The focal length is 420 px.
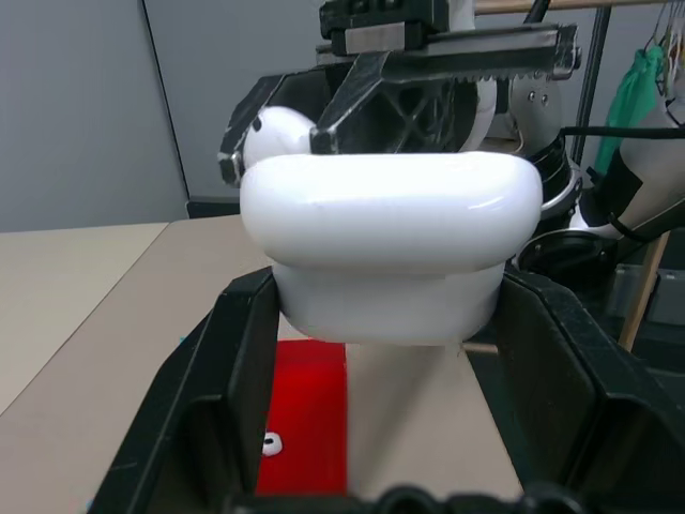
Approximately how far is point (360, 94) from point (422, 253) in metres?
0.042

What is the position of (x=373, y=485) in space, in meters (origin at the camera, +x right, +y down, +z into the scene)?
(0.019, 0.141, 0.262)

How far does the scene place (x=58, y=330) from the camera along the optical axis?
1.502ft

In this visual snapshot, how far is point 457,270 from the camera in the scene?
0.244ft

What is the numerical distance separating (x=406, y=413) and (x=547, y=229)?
0.585ft

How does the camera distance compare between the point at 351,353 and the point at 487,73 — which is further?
the point at 351,353

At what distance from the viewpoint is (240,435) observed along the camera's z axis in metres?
0.064

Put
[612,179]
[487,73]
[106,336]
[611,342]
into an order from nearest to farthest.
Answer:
[611,342]
[487,73]
[612,179]
[106,336]

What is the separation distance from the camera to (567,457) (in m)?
0.064

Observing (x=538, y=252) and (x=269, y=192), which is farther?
(x=538, y=252)

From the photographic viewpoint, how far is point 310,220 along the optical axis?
70 millimetres

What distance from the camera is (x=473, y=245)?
6.9 cm

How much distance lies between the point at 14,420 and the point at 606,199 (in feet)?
1.651

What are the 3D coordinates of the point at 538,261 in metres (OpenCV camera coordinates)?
(0.155, 0.001, 0.333)

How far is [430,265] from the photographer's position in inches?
2.87

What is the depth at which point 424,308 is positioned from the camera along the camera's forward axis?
0.287ft

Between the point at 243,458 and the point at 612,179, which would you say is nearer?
the point at 243,458

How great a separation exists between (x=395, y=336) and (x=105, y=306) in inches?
19.63

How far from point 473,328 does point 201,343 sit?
5.5 centimetres

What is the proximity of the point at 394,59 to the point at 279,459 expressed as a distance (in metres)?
0.258

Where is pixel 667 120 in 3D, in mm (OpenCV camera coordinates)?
(205, -89, 264)

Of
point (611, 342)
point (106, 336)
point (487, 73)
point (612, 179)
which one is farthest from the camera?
point (106, 336)

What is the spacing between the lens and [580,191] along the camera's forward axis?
321 millimetres
